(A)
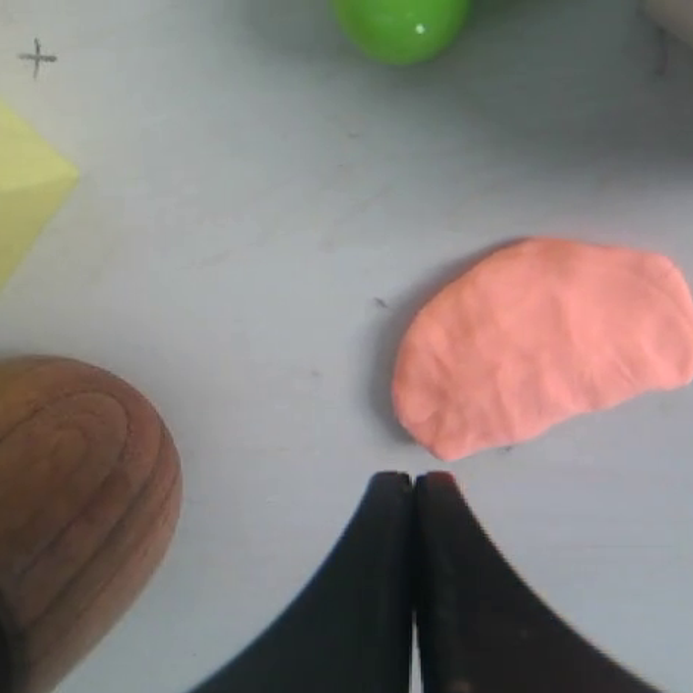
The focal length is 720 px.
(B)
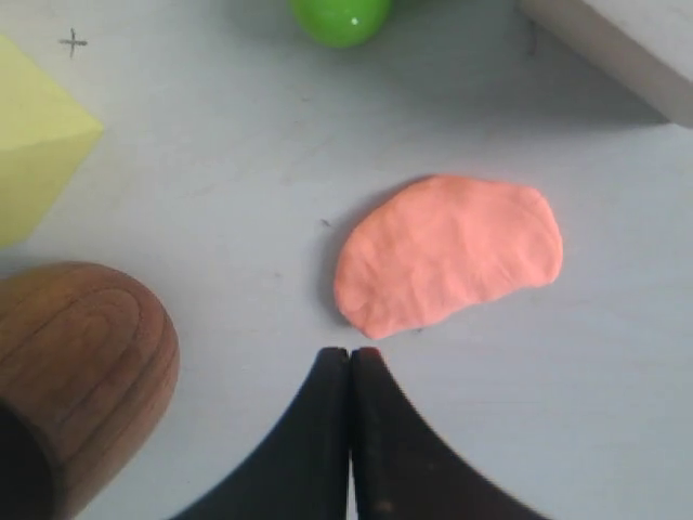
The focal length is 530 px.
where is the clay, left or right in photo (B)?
right
